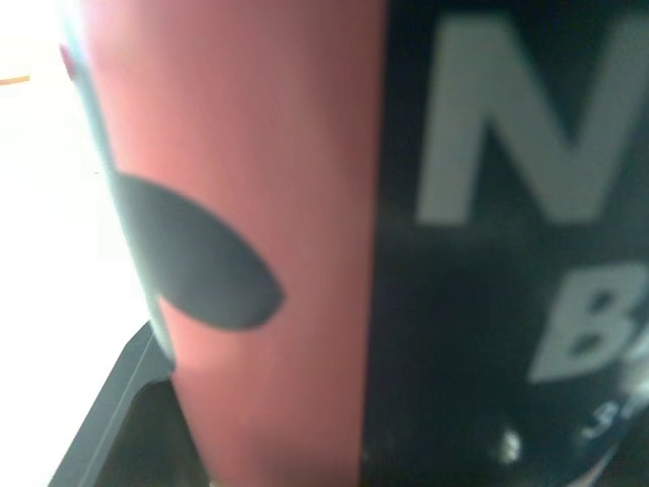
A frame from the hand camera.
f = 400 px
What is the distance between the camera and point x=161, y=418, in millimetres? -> 67 mm
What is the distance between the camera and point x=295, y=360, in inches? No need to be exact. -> 2 in
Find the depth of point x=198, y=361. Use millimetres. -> 66 mm
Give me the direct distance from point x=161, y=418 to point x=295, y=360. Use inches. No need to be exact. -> 1 in
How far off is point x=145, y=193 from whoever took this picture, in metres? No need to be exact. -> 0.05 m
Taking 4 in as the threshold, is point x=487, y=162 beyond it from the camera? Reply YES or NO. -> NO
